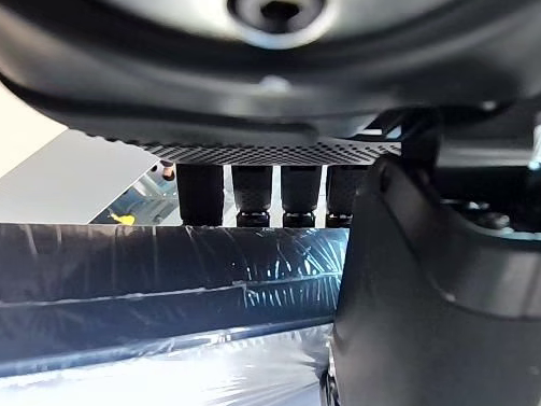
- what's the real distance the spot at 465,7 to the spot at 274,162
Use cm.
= 7.9
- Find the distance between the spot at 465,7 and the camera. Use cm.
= 4.1
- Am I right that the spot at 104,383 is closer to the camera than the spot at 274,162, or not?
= yep
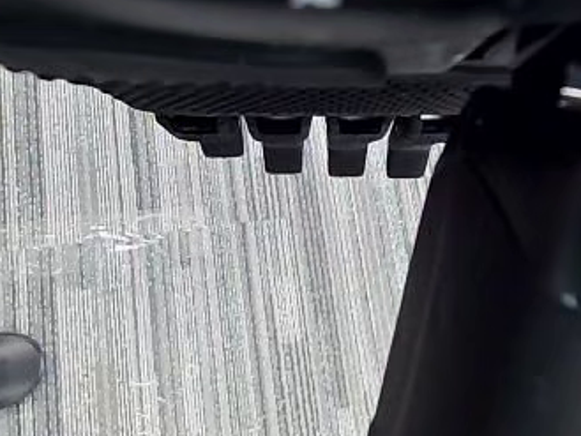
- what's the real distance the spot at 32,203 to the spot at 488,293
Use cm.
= 62.0
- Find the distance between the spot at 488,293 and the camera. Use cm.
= 4.9
